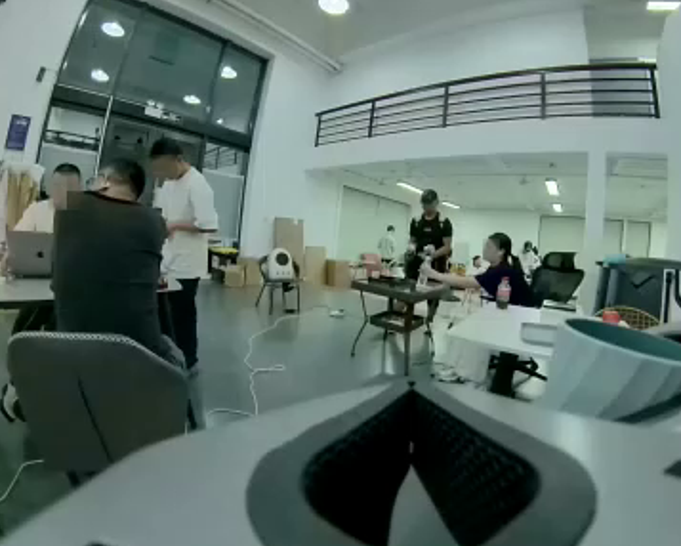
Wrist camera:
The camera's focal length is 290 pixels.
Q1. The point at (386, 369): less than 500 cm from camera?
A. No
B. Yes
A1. B

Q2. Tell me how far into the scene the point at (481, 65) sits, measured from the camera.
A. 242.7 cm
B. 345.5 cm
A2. B

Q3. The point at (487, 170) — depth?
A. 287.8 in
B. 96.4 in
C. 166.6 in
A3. C

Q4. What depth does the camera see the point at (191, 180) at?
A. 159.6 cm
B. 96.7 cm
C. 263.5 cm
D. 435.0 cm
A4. A

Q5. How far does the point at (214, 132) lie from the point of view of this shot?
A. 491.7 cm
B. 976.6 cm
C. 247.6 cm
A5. A

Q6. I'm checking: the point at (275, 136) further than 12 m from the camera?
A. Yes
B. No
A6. B

